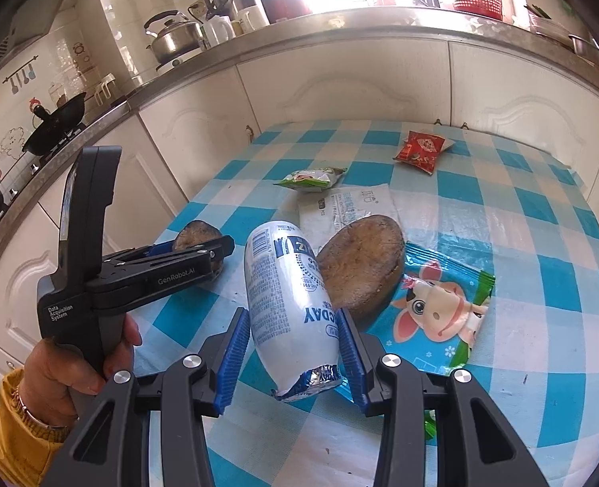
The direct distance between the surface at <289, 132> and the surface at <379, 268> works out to 37.1 centimetres.
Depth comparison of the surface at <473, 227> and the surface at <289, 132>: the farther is the surface at <289, 132>.
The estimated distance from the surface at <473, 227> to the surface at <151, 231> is 85.1 centimetres.
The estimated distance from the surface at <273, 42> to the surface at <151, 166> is 57.5 centimetres.
